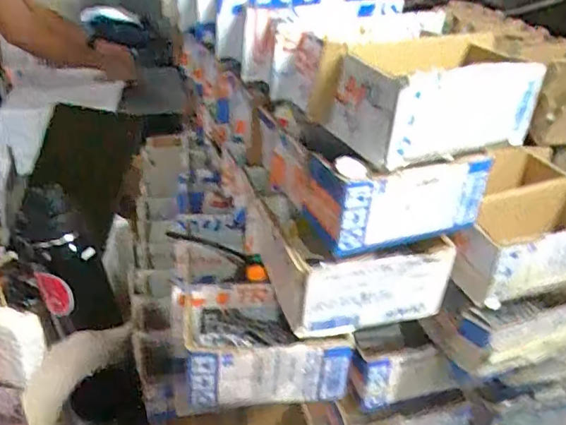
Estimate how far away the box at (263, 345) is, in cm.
52.0
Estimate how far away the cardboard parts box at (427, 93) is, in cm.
45.8
